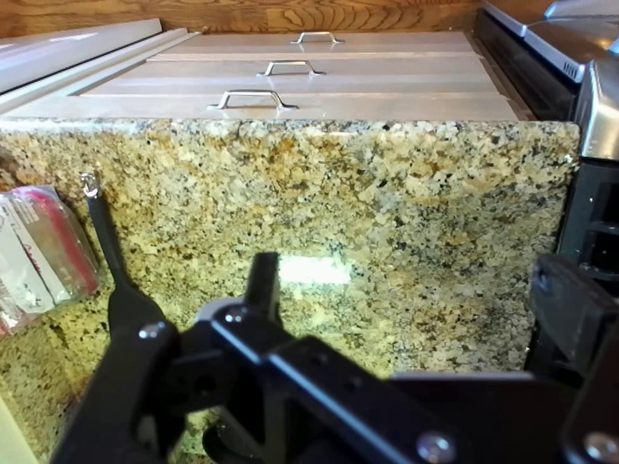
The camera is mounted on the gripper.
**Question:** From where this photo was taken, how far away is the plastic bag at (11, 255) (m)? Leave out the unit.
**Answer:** 0.605

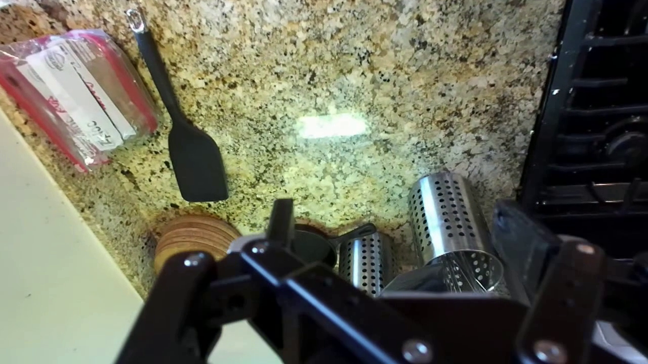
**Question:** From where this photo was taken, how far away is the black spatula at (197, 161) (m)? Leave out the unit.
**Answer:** 0.668

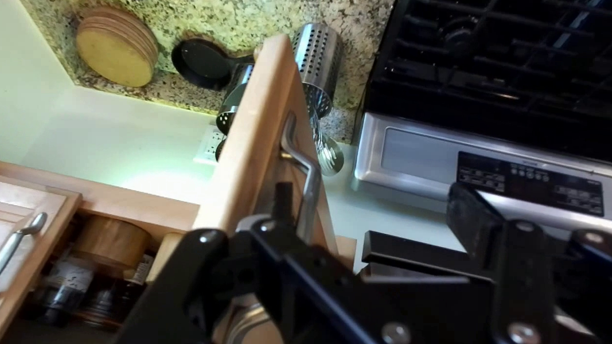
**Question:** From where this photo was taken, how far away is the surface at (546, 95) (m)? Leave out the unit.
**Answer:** 0.796

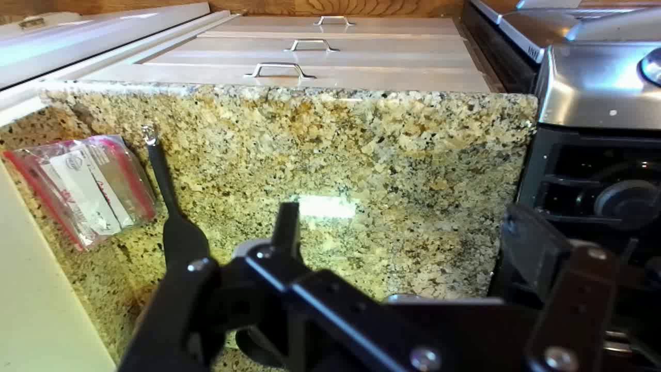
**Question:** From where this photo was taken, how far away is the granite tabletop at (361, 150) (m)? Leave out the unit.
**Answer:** 0.570

